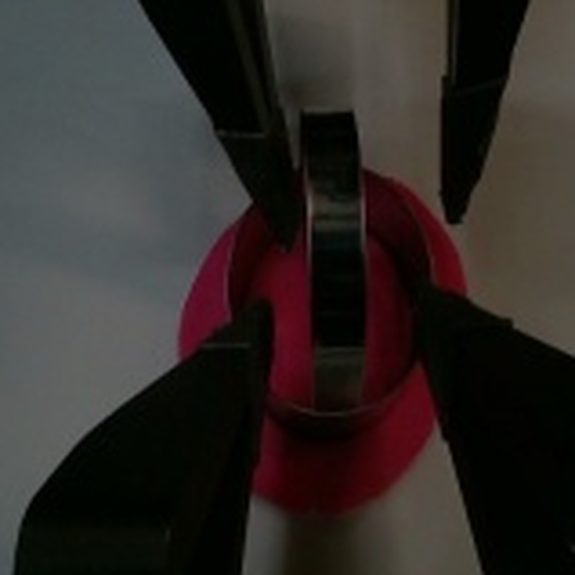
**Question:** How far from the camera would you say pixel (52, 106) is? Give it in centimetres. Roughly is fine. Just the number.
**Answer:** 19

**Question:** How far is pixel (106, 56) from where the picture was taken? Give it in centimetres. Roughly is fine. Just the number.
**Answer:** 19

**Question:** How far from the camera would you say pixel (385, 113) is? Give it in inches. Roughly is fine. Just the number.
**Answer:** 7

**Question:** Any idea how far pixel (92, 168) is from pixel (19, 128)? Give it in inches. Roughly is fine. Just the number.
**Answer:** 1

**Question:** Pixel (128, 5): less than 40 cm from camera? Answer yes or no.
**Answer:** yes

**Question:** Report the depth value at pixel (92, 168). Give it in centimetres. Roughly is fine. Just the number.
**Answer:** 18

